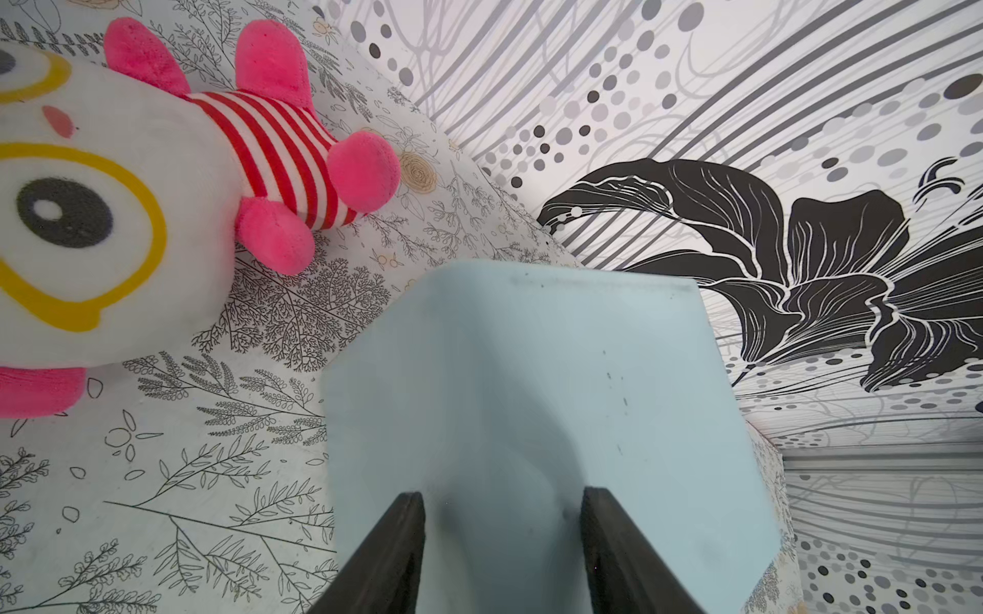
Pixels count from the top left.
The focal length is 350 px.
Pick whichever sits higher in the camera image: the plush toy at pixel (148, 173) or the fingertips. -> The plush toy at pixel (148, 173) is higher in the camera image.
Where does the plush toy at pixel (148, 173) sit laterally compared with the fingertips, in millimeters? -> Should be 134 mm left.
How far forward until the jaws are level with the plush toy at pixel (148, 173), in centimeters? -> Still 7.8 cm.
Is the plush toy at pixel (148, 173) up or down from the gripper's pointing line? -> Go up.
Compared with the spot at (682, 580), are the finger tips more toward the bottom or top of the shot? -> The finger tips are nearer the top of the shot than the spot at (682, 580).
